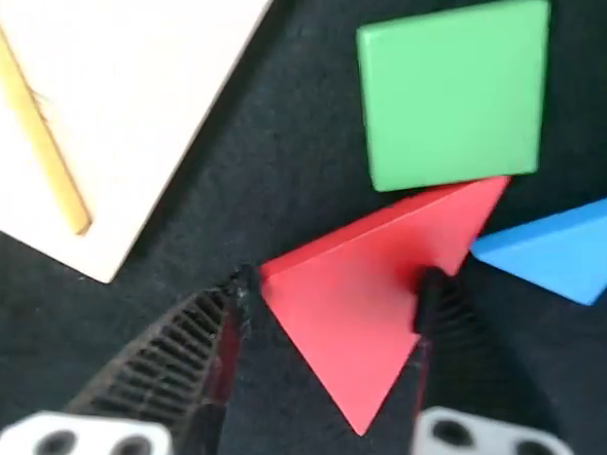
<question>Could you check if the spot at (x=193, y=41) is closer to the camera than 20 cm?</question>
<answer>yes</answer>
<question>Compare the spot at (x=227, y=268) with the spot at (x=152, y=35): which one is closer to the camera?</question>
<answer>The spot at (x=152, y=35) is nearer the lens.</answer>
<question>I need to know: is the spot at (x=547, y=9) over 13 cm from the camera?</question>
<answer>no</answer>
